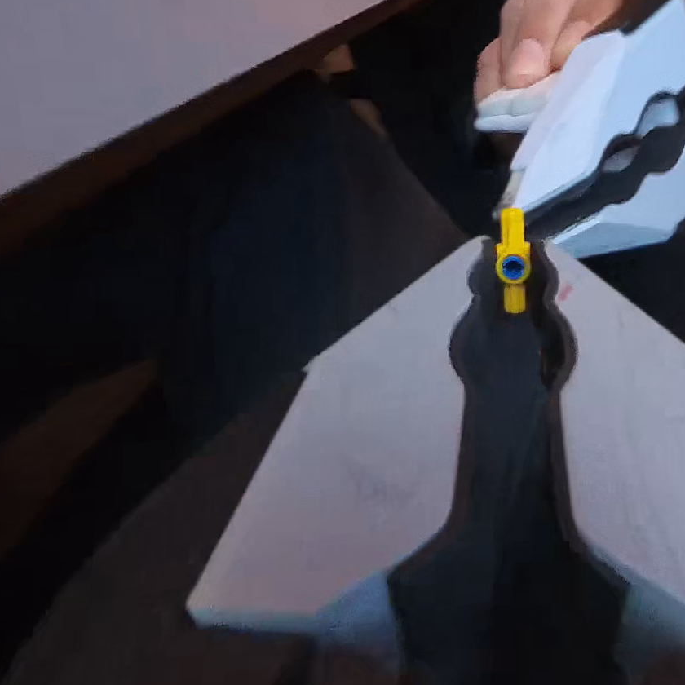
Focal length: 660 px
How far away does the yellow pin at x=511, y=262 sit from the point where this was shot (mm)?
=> Looking through the camera, the yellow pin at x=511, y=262 is about 126 mm away.
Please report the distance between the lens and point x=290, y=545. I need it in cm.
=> Point x=290, y=545 sits 7.6 cm from the camera.
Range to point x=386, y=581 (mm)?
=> From where the picture was taken, point x=386, y=581 is about 70 mm away.
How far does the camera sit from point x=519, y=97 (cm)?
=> The camera sees point x=519, y=97 at a depth of 19.1 cm.
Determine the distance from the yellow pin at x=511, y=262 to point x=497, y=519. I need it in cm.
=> In the real scene, the yellow pin at x=511, y=262 and point x=497, y=519 are separated by 19.1 cm, point to point.
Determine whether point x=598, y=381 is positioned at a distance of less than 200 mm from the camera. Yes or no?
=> yes
